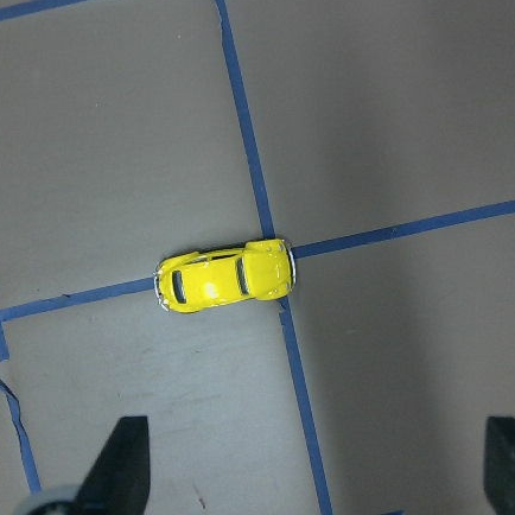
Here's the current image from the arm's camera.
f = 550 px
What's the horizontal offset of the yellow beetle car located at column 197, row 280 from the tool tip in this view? Left: 6.8 cm.
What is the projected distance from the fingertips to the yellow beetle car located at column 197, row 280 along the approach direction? About 25.8 cm.
